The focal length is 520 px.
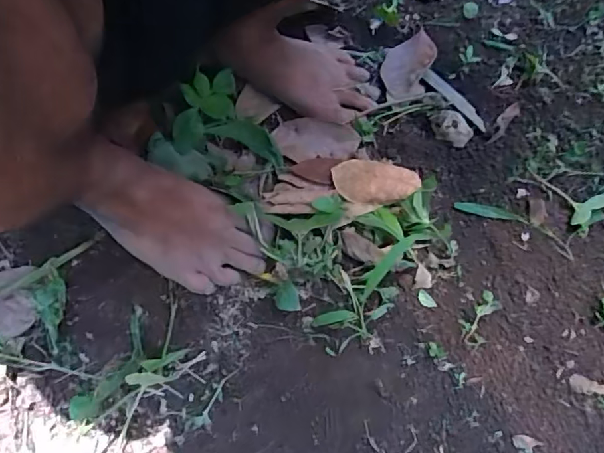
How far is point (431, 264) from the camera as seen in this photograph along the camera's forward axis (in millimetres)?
536

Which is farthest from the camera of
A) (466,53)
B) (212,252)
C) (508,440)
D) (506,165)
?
(466,53)

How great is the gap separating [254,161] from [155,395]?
10.94 inches

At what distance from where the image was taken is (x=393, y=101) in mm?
634

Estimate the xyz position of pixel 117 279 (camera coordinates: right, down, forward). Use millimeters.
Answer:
(-184, 54, 517)

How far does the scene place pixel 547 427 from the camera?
0.458 meters

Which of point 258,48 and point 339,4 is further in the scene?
point 339,4

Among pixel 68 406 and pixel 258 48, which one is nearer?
pixel 68 406

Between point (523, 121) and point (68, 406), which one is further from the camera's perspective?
point (523, 121)

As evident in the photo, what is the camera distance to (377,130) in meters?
0.611

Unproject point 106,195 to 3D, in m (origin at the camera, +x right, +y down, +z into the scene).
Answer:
(-0.175, -0.027, 0.466)

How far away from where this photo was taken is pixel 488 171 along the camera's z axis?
1.924 ft

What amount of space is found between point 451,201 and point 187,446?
1.198 feet

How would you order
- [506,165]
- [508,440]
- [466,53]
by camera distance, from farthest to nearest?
[466,53], [506,165], [508,440]

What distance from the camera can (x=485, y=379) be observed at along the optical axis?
48.0 centimetres

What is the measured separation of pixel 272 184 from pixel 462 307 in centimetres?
23.3

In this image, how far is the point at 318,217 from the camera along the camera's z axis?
538 mm

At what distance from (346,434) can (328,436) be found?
0.016 meters

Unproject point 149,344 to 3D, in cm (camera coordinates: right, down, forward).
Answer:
(-13.9, 10.8, 47.2)

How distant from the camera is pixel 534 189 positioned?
0.573 meters

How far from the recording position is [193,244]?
504 mm

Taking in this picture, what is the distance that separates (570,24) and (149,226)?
0.614 metres

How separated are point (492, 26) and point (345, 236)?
0.391 metres
